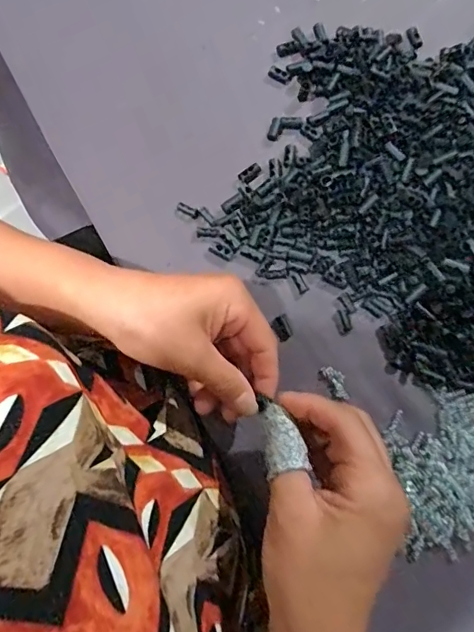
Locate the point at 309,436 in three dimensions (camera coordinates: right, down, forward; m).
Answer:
(0.044, 0.073, 0.298)

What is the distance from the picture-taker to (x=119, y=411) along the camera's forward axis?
0.264m

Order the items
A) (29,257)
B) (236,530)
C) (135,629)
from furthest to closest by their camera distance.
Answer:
(236,530)
(29,257)
(135,629)

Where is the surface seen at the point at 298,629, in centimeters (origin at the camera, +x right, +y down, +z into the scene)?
(2.8, 14.7, 23.6)

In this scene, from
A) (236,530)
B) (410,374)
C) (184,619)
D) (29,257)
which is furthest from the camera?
(410,374)

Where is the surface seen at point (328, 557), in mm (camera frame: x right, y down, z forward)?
(43, 113, 235)

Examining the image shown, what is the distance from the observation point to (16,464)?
0.626 ft

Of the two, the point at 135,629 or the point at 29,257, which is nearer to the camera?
the point at 135,629

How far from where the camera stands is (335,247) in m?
0.363

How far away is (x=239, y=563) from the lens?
12.13 inches

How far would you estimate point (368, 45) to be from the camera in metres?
0.394

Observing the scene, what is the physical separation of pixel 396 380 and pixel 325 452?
9.5 centimetres

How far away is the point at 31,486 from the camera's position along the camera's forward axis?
0.193 m

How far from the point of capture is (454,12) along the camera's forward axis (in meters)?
0.431

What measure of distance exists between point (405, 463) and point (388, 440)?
1.8cm

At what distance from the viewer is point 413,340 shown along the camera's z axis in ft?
1.167

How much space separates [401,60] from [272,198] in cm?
17.2

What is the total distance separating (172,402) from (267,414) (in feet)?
0.238

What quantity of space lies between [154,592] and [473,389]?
0.861 ft

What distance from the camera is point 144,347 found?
0.872ft

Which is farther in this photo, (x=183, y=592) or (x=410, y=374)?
(x=410, y=374)

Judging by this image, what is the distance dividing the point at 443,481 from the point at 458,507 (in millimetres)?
19
